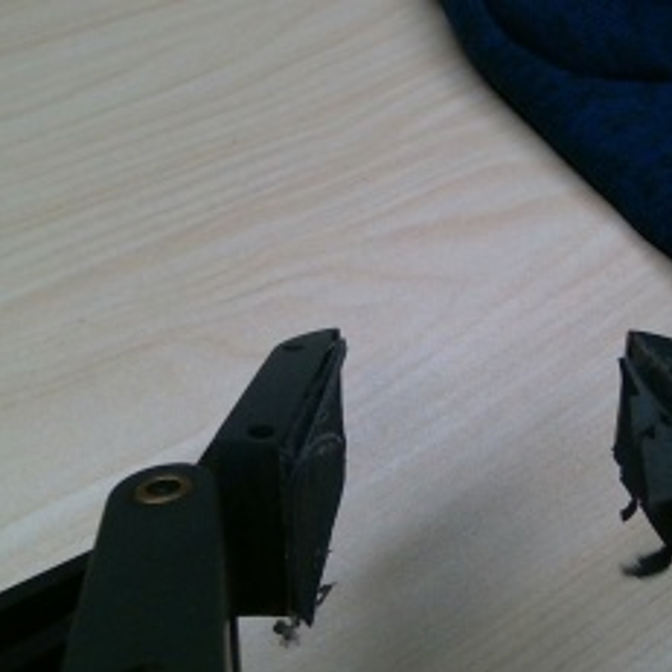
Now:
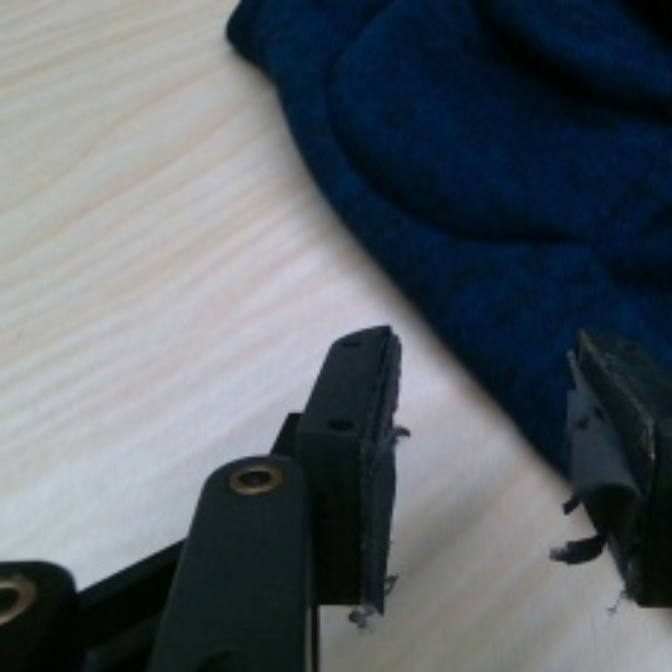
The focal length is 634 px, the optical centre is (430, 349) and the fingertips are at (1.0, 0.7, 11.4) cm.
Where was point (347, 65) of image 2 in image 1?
out of view
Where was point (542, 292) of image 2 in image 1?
[650, 114]
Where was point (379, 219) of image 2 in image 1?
[518, 60]
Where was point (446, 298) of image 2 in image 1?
[571, 113]
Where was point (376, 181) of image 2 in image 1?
[515, 31]
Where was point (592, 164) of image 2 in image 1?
out of view
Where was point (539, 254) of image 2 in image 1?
[648, 87]
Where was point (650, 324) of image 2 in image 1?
out of view
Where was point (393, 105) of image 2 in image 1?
out of view
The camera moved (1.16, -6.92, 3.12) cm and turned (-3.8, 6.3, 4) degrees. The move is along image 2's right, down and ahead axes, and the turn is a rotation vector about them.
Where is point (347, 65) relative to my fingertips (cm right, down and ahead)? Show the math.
In image 1: out of view, so can't triangulate
Estimated depth ≈ 16.5 cm
Right of the camera = (x - centre x) * depth / focal length = (347 - 430) * 16.5 / 634 = -2.2 cm
Down from the camera = (y - centre y) * depth / focal length = (65 - 349) * 16.5 / 634 = -7.4 cm
Offset = (right, down, depth) - fingertips = (-2.2, -7.4, 16.5) - (1.0, 0.7, 11.4) = (-3.2, -8.1, 5.1) cm
Between the fingers? no
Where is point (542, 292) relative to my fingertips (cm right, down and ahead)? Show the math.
In image 1: (650, 114)
Lens distortion: small
Corrected for the turn = (650, 114) rotated by (3.8, -6.3, -4) degrees = (561, 60)
Disparity in y = 60 - 292 = -232 px
Pixels from centre = 60 - 349 = -289 px
Depth = (focal length * move down - pixels from centre * move ahead) / disparity = (634 * (-6.92) - (-289) * 3.12) / (-232) = (-4387.28 - (-901.68)) / (-232) = -3485.6 / (-232) = 15.0 cm
Right of the camera = (x - centre x) * depth / focal length = (542 - 430) * 15.0 / 634 = 2.6 cm
Down from the camera = (y - centre y) * depth / focal length = (292 - 349) * 15.0 / 634 = -1.3 cm
Offset = (right, down, depth) - fingertips = (2.6, -1.3, 15.0) - (1.0, 0.7, 11.4) = (1.6, -2.0, 3.6) cm
Between the fingers? no
